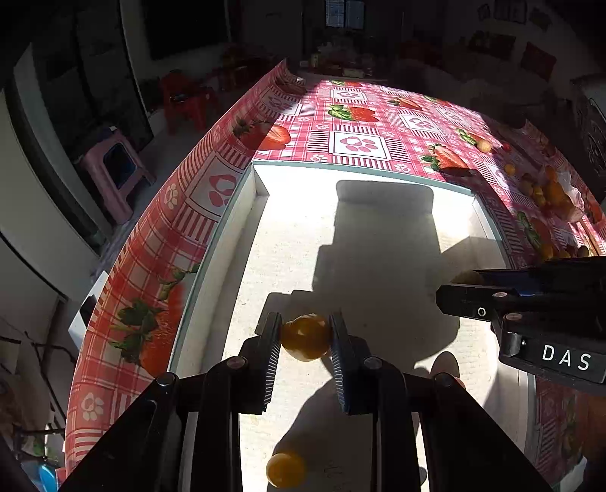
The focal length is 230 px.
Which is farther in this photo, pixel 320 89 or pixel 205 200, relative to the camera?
pixel 320 89

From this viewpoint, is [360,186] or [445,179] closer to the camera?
[360,186]

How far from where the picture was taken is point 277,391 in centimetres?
11.4

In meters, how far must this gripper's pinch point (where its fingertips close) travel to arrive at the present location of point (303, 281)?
0.031

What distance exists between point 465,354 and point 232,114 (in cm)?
31.4

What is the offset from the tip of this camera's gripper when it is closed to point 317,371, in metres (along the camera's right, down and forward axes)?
(0.007, 0.029, -0.010)

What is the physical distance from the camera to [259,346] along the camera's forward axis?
3.51 inches

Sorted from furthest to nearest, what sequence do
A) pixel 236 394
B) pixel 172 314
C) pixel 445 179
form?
pixel 445 179
pixel 172 314
pixel 236 394

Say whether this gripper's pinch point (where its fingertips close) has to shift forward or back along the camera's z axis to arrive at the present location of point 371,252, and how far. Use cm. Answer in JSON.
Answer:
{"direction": "forward", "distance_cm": 3.7}

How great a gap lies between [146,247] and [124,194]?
4.059 feet

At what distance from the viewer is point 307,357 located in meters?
0.106

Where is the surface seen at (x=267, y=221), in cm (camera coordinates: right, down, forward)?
(-3.0, -2.9, 18.5)

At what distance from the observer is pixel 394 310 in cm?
14.2

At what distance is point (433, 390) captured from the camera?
0.195 ft

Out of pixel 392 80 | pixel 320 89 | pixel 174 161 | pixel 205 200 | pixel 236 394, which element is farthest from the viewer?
pixel 392 80

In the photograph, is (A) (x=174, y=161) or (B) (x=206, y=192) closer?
(B) (x=206, y=192)

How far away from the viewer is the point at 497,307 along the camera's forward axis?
76mm

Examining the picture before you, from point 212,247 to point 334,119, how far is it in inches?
11.51

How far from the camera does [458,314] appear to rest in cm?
10.9

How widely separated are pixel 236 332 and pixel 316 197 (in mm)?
129

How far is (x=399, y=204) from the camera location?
0.190 metres

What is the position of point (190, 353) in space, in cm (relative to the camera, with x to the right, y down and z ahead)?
(-6.5, 5.4, 11.4)

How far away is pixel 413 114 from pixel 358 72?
136.0 cm

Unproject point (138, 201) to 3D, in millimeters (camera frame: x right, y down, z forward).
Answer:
(-933, -317, 1036)

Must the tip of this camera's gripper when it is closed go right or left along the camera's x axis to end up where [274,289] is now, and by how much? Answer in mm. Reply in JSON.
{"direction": "left", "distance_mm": 20}

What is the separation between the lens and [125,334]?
0.339ft

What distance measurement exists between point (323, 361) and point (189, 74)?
277.7cm
